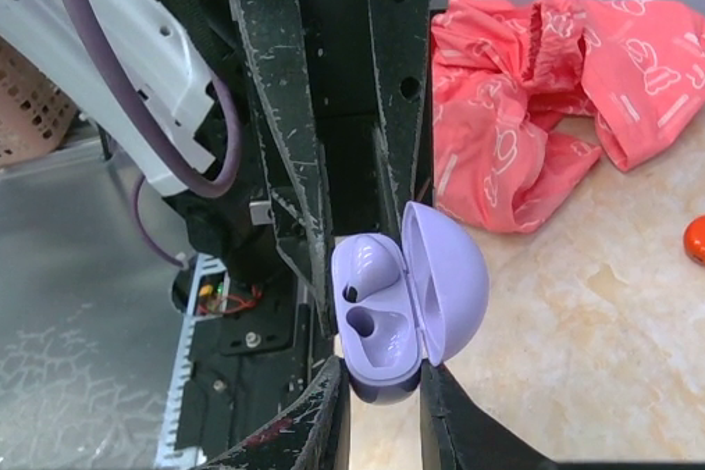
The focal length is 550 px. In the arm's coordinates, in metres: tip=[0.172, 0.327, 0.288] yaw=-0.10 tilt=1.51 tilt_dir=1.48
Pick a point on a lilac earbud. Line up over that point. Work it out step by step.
Lilac earbud: at (376, 270)
Where the gripper would land: (392, 369)
Gap right in the picture ≈ -0.001 m
Gap up in the picture ≈ 0.020 m
Picture right, in the arm's axes = (cos(yaw), sin(yaw)) = (cos(-0.10), sin(-0.10)) = (0.995, -0.100)
Picture up, in the arm's axes = (-sin(yaw), cos(yaw)) = (0.100, 0.995)
Move = gap right × picture right + gap up × picture up = -0.001 × (0.995, -0.100) + 0.020 × (0.100, 0.995) = (0.001, 0.020) m
New position = tip + move = (0.172, 0.327) + (0.001, 0.020) = (0.173, 0.347) m
Distance to move = √(0.001² + 0.020²) = 0.02002 m
Lined up before moving (within 0.02 m)? 0.02002 ≥ 0.02, so no
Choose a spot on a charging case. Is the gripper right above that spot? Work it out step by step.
Charging case: at (428, 314)
Where the gripper would land: (392, 369)
Gap right in the picture ≈ 0.012 m
Gap up in the picture ≈ 0.006 m
Picture right, in the arm's axes = (cos(yaw), sin(yaw)) = (cos(-0.10), sin(-0.10)) = (0.995, -0.100)
Picture up, in the arm's axes = (-sin(yaw), cos(yaw)) = (0.100, 0.995)
Move = gap right × picture right + gap up × picture up = 0.012 × (0.995, -0.100) + 0.006 × (0.100, 0.995) = (0.013, 0.005) m
New position = tip + move = (0.172, 0.327) + (0.013, 0.005) = (0.185, 0.332) m
Distance to move = √(0.013² + 0.005²) = 0.014 m
Lined up (within 0.02 m)? 0.014 < 0.02, so yes
